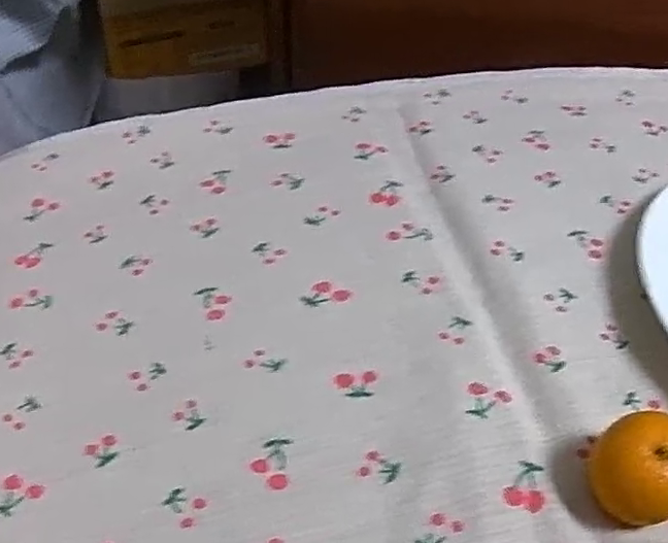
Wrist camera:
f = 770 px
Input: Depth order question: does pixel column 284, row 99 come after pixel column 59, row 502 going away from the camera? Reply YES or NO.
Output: YES
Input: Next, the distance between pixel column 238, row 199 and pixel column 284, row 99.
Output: Pixel column 238, row 199 and pixel column 284, row 99 sit about 86 mm from each other.
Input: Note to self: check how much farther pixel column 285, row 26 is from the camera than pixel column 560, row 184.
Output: The depth offset of pixel column 285, row 26 relative to pixel column 560, row 184 is 119 mm.
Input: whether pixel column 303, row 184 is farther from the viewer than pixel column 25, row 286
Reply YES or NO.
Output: YES
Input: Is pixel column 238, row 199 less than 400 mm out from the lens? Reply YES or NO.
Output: YES
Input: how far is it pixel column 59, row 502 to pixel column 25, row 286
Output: Going straight from pixel column 59, row 502 to pixel column 25, row 286 covers 107 mm.
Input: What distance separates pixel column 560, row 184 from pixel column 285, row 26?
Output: Between pixel column 560, row 184 and pixel column 285, row 26, the distance is 211 mm.
